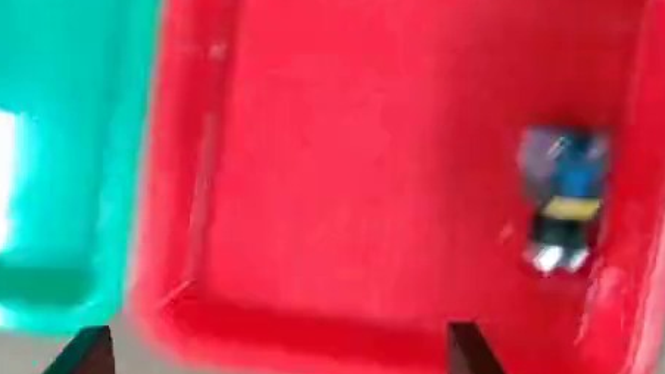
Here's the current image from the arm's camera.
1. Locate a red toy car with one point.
No red toy car in view, so I can't say.
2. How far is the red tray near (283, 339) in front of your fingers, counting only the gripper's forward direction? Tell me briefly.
About 0.126 meters.
